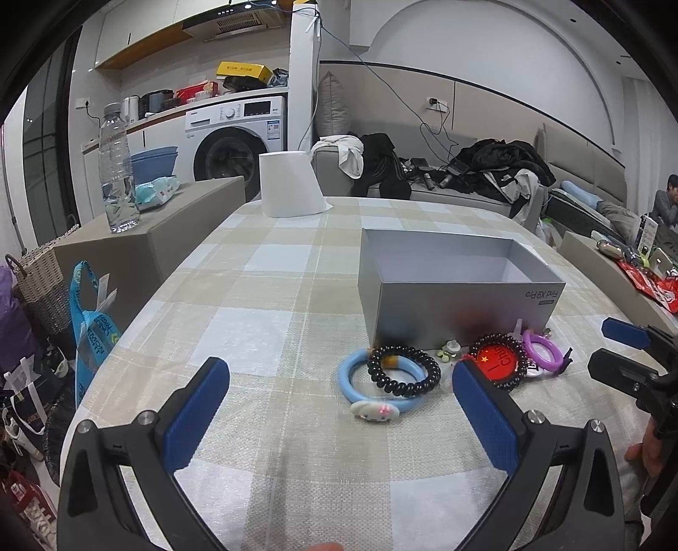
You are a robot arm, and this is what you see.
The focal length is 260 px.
Measured from the camera, the spot at pixel x=279, y=256 is 32.7 centimetres away.
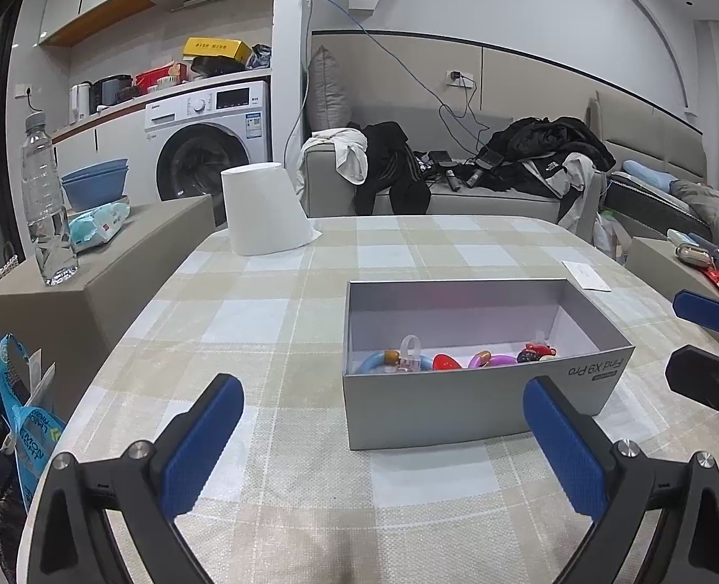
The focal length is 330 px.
Measured from the camera, the spot at pixel x=580, y=186 is 112.8 centimetres away.
